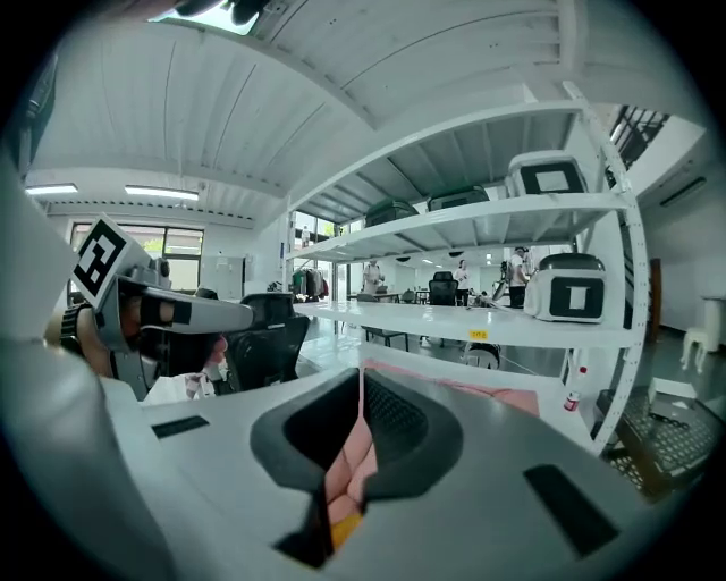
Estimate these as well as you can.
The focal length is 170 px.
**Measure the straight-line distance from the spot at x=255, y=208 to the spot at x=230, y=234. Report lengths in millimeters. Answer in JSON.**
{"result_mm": 997}

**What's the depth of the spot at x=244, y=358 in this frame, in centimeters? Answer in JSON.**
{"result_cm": 71.1}

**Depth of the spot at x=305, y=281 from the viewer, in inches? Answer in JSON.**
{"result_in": 189.3}

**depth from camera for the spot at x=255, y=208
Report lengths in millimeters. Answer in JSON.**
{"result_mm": 3159}

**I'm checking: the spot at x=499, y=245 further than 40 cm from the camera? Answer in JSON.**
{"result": true}

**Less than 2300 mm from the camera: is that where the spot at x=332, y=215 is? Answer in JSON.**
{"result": true}

